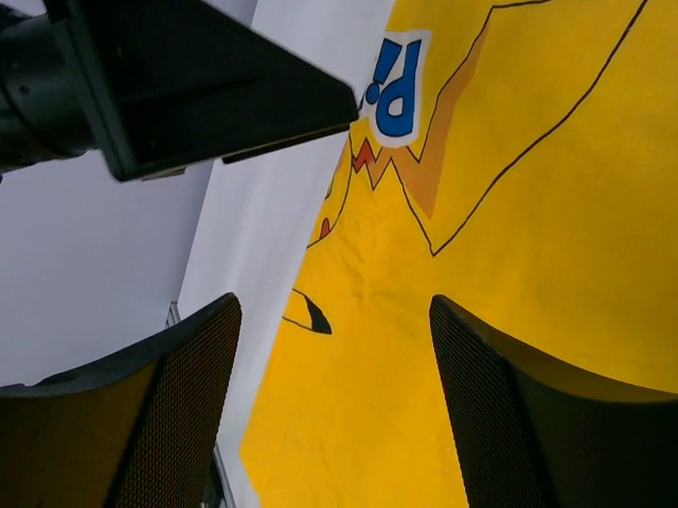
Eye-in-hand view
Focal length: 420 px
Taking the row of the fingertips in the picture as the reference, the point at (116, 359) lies below it.
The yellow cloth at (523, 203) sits 21.2 centimeters from the camera.
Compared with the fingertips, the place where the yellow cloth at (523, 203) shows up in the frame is higher.
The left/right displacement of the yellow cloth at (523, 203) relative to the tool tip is 9.7 centimeters right.
